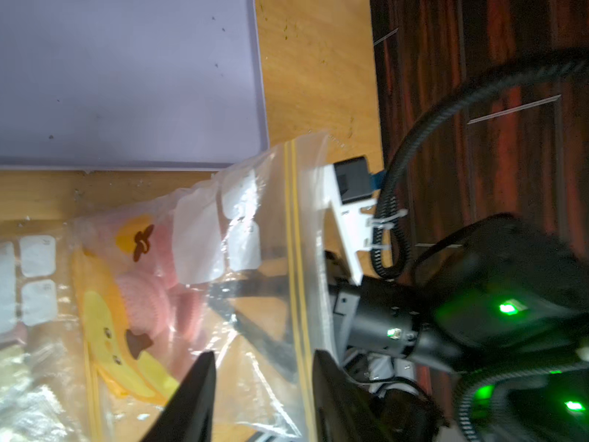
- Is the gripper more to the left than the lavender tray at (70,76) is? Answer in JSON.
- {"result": false}
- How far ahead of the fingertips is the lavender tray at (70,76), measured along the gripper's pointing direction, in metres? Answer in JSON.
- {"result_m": 0.171}
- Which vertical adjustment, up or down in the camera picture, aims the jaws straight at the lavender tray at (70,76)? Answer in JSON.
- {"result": "up"}
